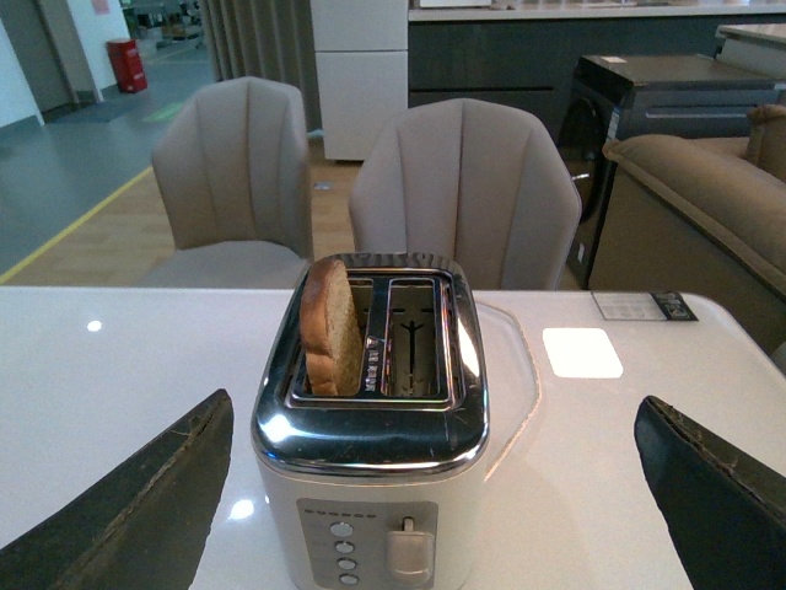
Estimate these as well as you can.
Input: Give the distance from the end effector fingertips to the bread.
(A) 24.2 centimetres (B) 12.8 centimetres
Output: (A)
Input: If the end effector should aim straight at the toaster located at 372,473, what in-plane move is needed?
(A) left by 2.0 centimetres and down by 14.9 centimetres (B) left by 2.0 centimetres and up by 14.9 centimetres
Output: (A)
Input: How far does the TCP still need to travel forward to reach the level of the toaster?
(A) 16.8 centimetres (B) 25.5 centimetres (C) 7.3 centimetres (D) 11.0 centimetres
Output: (D)
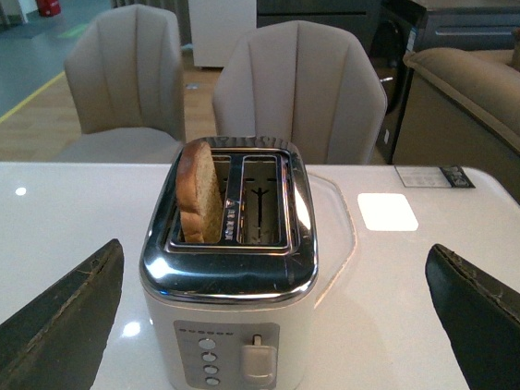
Input: Give the distance from the end effector fingertips to the bread.
(A) 24.1 centimetres (B) 111.6 centimetres (C) 40.2 centimetres (D) 67.0 centimetres
Output: (A)
Input: If the end effector should aim straight at the toaster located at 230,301, what in-plane move is needed?
(A) left by 1.8 centimetres and down by 14.9 centimetres (B) left by 1.8 centimetres and up by 14.9 centimetres
Output: (A)
Input: How far does the TCP still need to travel forward to reach the level of the toaster?
(A) 25.4 centimetres (B) 16.8 centimetres (C) 11.1 centimetres
Output: (C)
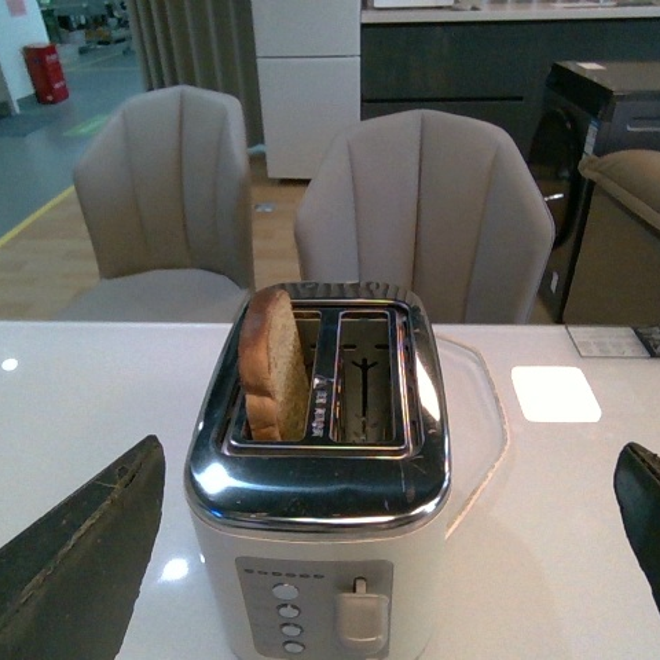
Input: Give the distance from the end effector fingertips to the bread located at 268,351.
(A) 23.5 centimetres (B) 15.3 centimetres
Output: (A)
Input: If the end effector should aim straight at the toaster located at 321,525, what in-plane move is needed?
(A) left by 2.0 centimetres and up by 14.7 centimetres (B) left by 2.0 centimetres and down by 14.7 centimetres
Output: (B)
Input: How far does the TCP still need to travel forward to reach the level of the toaster located at 321,525?
(A) 7.3 centimetres (B) 26.4 centimetres (C) 11.2 centimetres (D) 17.2 centimetres
Output: (C)
